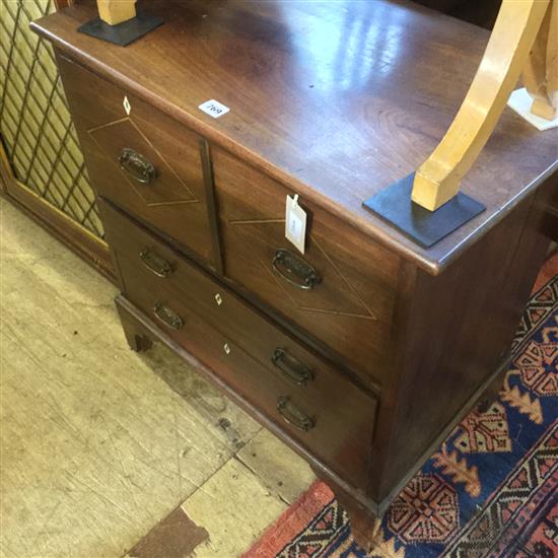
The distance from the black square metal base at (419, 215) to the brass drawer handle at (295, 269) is 0.8 ft.
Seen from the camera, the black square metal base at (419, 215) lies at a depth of 4.1 ft.
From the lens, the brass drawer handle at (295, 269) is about 4.7 ft away.
